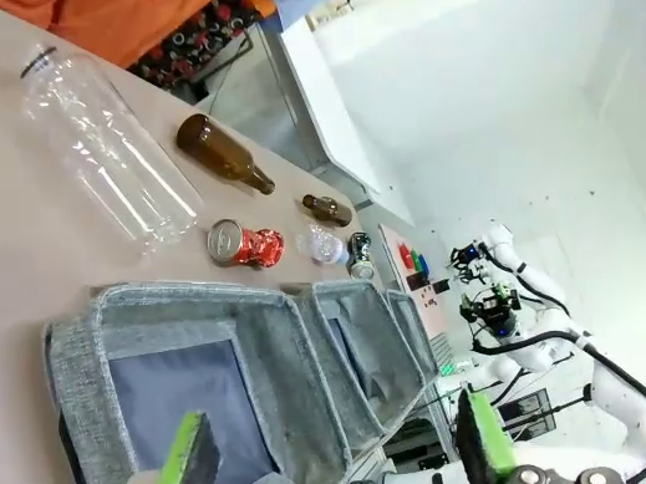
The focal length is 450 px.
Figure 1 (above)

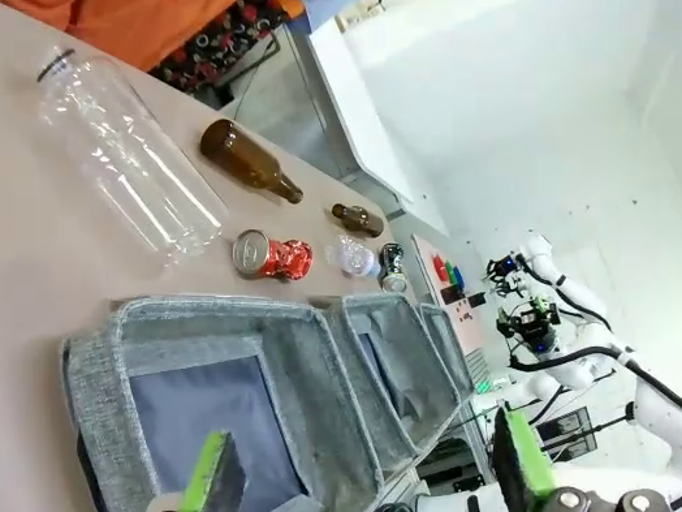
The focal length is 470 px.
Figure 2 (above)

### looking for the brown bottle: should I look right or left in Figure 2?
left

